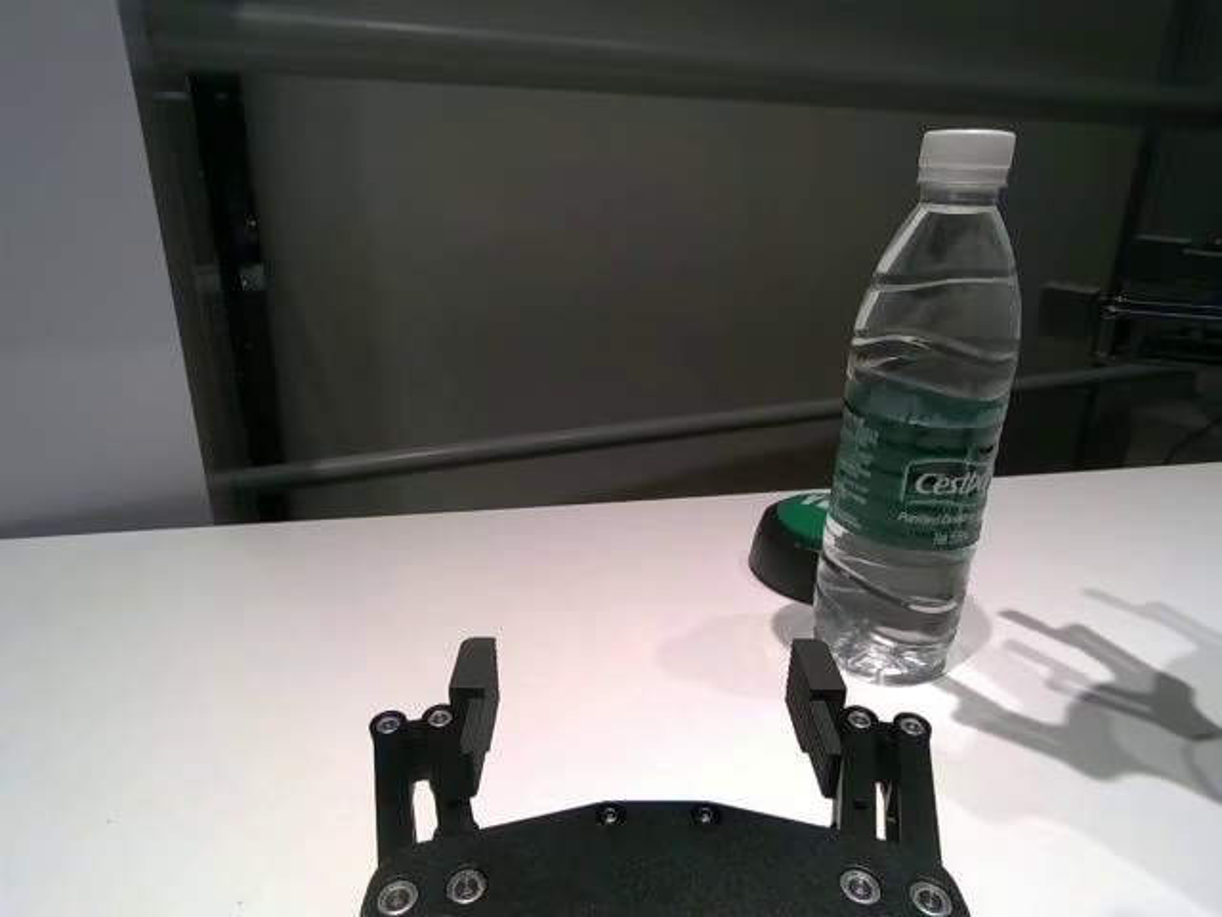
| width of the bottle at x=915, y=440 | 0.058m |
| est. length of the bottle at x=915, y=440 | 0.215m |
